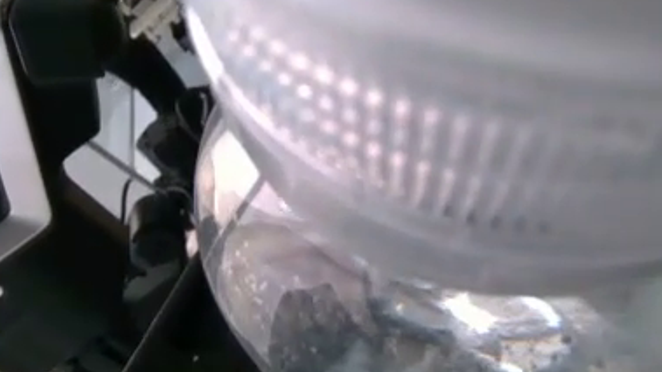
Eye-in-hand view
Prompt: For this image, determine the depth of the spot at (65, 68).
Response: 197 millimeters

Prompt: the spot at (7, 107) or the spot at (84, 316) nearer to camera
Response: The spot at (7, 107)

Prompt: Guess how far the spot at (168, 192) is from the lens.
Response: 665 millimeters

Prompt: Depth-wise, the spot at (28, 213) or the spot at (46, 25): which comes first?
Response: The spot at (46, 25)

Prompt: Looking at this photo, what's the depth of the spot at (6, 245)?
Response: 246 millimeters

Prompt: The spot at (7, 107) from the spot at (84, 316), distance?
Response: 119 millimeters

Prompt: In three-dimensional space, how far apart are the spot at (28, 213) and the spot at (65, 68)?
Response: 76 millimeters

